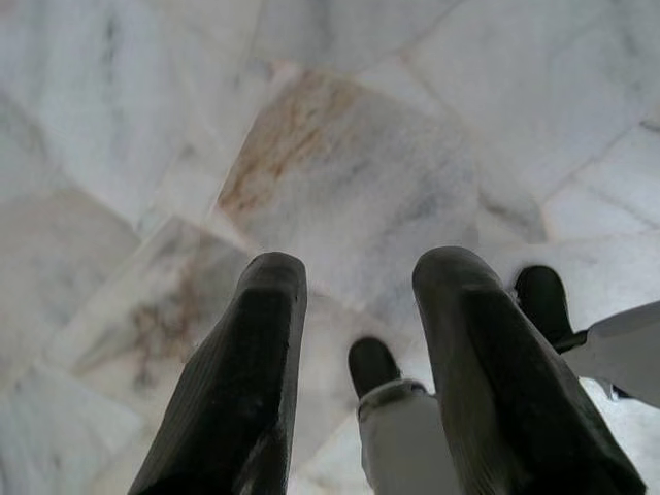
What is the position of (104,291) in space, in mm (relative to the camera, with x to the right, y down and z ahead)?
(-372, 67, 674)

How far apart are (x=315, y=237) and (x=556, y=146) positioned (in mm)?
384

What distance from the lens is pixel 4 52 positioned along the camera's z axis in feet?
2.308

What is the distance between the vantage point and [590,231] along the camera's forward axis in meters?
0.615

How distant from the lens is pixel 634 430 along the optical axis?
610 mm

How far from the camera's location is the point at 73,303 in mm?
678

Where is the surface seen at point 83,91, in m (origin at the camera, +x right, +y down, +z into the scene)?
(-0.415, -0.262, 0.683)

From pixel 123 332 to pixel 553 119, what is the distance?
0.743 metres

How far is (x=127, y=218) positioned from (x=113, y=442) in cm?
36.1

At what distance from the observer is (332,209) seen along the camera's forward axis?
0.643 metres

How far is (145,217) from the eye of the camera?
26.36 inches

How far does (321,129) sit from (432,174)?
0.604 feet

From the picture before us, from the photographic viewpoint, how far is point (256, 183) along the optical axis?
0.654 metres

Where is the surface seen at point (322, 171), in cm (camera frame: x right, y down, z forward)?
(-1.9, -12.0, 64.5)

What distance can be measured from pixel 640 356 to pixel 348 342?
37.4cm

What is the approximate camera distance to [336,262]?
25.27 inches

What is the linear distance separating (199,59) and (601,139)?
627mm

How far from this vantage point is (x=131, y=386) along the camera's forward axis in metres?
0.667
